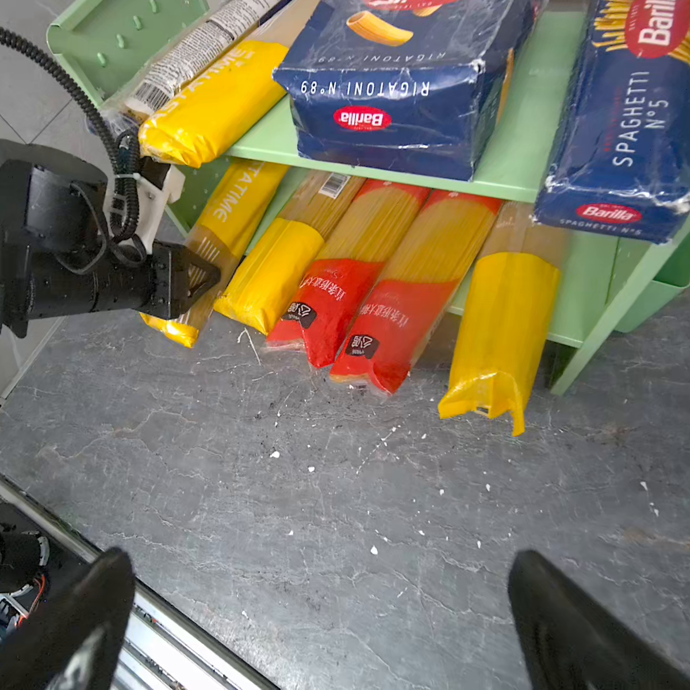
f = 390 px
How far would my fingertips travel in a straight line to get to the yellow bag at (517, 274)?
33 cm
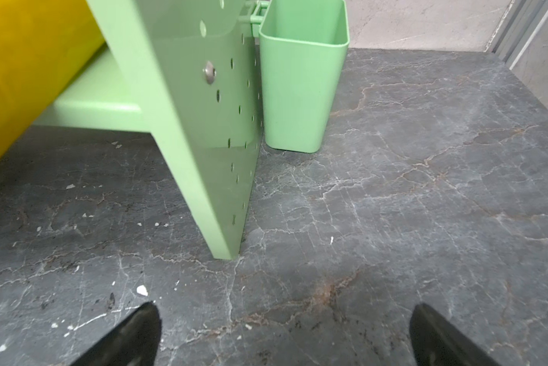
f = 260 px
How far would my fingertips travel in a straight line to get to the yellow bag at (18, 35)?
12 cm
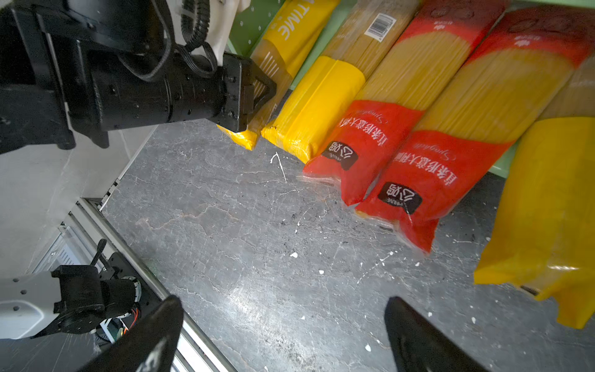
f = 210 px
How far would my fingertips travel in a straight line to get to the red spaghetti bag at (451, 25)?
32 cm
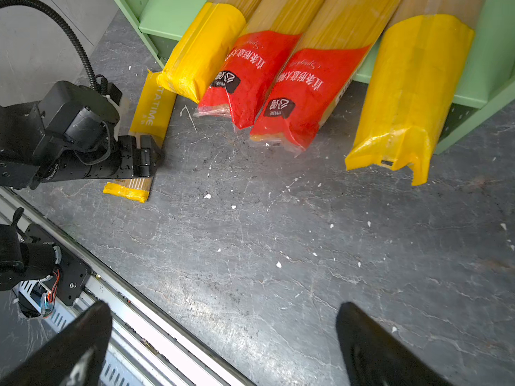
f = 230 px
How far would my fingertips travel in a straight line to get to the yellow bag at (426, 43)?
29 cm
